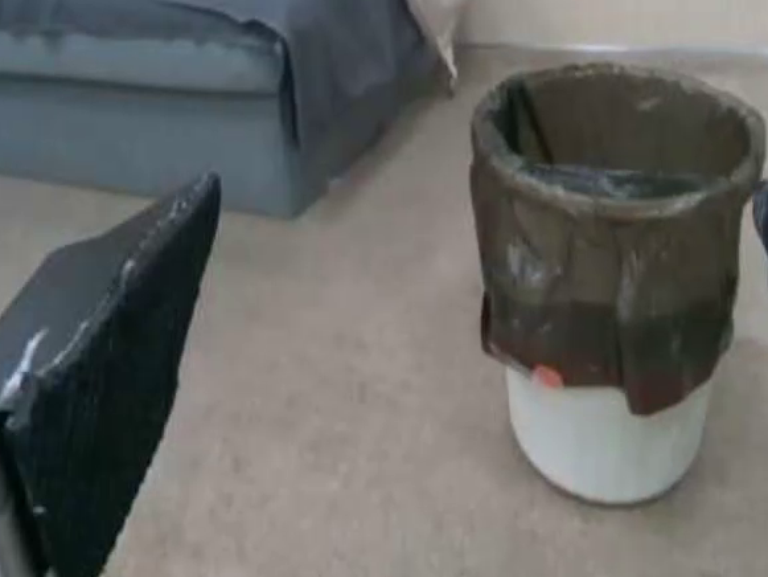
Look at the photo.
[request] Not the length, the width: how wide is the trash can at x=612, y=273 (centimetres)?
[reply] 21.1 cm wide.
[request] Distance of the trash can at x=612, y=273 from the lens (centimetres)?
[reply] 49.7 cm, roughly.
